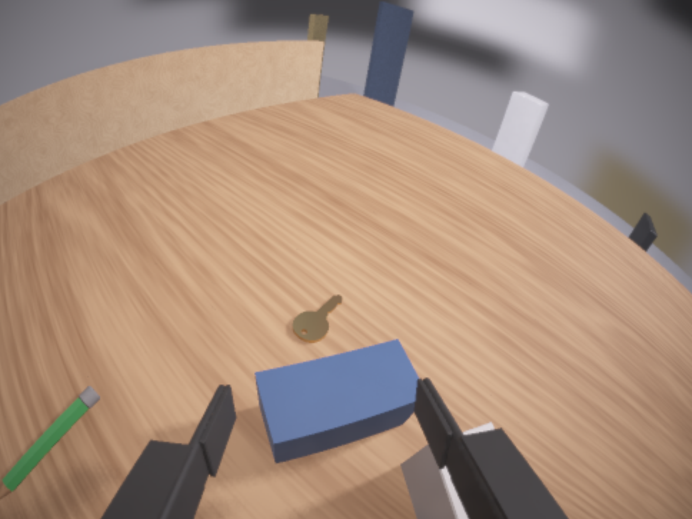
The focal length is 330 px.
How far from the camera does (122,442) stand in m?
0.126

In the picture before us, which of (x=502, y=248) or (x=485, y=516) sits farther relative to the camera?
(x=502, y=248)

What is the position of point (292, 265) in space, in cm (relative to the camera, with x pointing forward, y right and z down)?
(24.7, -4.0, 0.4)

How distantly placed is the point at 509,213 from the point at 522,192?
0.098 m

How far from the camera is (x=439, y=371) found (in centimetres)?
19.7

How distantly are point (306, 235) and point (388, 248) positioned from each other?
0.230 ft

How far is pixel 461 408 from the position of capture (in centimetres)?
17.9

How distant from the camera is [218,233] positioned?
0.261 metres

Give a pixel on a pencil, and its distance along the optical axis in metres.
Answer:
(47,442), 0.104 metres

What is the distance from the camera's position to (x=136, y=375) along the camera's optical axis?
0.157 m

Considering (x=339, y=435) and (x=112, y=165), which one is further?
(x=112, y=165)

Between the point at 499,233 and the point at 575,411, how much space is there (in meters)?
0.204

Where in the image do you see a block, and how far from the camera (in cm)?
(336, 399), 13.3 cm

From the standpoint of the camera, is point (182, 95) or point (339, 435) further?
point (182, 95)

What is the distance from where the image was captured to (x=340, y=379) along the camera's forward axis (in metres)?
0.141

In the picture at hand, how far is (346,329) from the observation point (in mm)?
211

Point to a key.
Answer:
[315, 322]

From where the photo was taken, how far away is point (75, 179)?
0.300m

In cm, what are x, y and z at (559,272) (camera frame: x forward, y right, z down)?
(30.6, 23.1, 1.0)

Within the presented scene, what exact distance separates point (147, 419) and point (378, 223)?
0.804 ft
